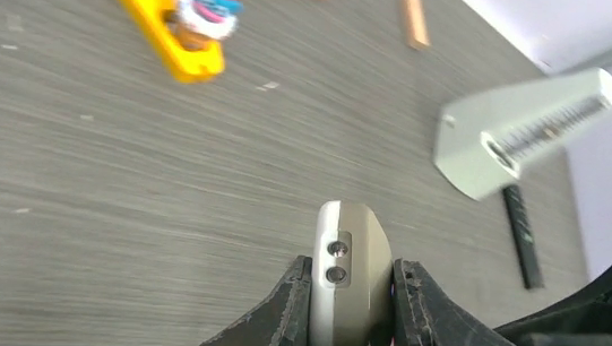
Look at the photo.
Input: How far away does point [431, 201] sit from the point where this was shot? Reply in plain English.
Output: Roughly 55.2cm.
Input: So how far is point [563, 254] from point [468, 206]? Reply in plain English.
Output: Somewhere around 27.2cm.
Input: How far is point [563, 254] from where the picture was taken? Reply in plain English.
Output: The camera is 74.3cm from point [563, 254].
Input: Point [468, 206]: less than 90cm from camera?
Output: Yes
